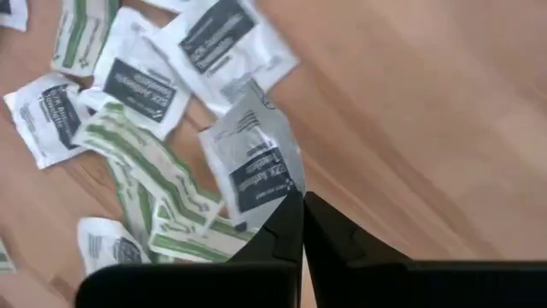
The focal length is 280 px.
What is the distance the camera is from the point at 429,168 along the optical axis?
123 millimetres

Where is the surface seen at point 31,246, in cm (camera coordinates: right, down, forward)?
(-16.8, 6.3, 18.6)

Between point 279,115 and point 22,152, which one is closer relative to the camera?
point 279,115

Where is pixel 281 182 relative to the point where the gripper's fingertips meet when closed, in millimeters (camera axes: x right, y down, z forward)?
(-9, -6, 18)

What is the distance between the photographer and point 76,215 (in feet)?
0.56

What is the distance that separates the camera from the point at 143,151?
0.15 metres

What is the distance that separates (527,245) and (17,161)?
0.28m

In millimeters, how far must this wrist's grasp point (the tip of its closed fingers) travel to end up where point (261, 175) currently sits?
30

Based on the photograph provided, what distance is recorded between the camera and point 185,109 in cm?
14.2

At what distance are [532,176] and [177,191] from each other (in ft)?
0.54

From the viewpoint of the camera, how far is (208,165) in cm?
14.5

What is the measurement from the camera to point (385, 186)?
12.9 centimetres

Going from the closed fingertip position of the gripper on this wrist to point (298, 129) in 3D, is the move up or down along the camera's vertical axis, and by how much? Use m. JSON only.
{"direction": "up", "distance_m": 0.030}

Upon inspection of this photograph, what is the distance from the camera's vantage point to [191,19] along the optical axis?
131 mm

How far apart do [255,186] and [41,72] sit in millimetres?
140

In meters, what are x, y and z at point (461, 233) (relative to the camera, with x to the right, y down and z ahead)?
(0.084, 0.036, 0.126)

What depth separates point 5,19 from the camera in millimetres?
151

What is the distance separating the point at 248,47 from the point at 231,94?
0.02 meters

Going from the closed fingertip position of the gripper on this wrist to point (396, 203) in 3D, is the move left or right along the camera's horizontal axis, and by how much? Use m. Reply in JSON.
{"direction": "right", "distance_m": 0.045}

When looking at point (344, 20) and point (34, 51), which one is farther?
point (34, 51)

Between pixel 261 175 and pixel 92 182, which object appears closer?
pixel 261 175

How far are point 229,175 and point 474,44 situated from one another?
4.74 inches

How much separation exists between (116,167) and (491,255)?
7.71 inches

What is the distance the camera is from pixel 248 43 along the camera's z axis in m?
0.13

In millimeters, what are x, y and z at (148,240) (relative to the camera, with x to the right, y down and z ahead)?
(-76, 50, 161)
